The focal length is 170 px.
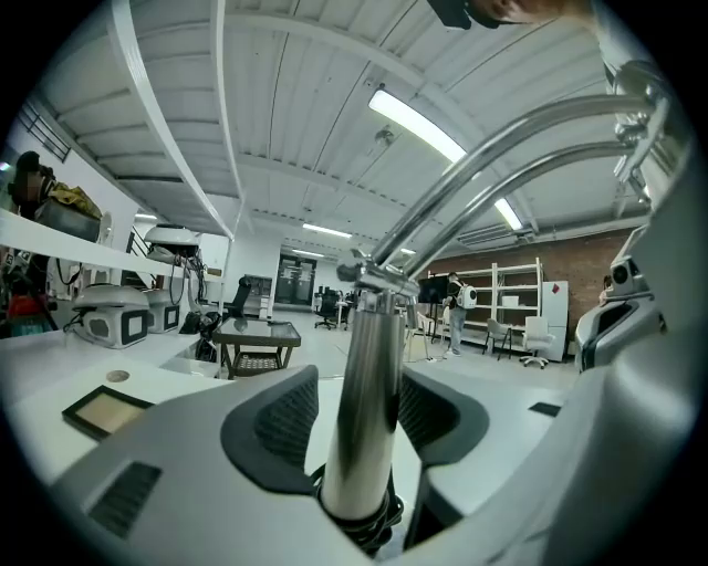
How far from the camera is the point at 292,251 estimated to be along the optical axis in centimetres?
456.4

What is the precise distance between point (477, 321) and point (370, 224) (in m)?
3.675

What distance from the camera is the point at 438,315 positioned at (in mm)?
4143

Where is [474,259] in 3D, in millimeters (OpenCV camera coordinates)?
(3396, -561, 3965)

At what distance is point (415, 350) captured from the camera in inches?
115.39

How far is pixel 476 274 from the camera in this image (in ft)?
12.346

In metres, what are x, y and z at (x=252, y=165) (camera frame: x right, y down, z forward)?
(-1.401, -1.650, 1.928)

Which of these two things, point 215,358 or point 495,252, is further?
point 495,252

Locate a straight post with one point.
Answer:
[364, 420]

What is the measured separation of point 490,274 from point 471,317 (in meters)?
1.202

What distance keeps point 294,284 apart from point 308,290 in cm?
41.0

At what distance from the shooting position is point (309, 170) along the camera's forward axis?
2269mm

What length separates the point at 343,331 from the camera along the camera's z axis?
4169 millimetres

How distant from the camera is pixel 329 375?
1.792 m

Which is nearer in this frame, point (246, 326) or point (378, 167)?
point (246, 326)

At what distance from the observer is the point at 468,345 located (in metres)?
3.254

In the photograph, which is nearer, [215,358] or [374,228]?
[215,358]

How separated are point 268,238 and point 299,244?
1.016 meters
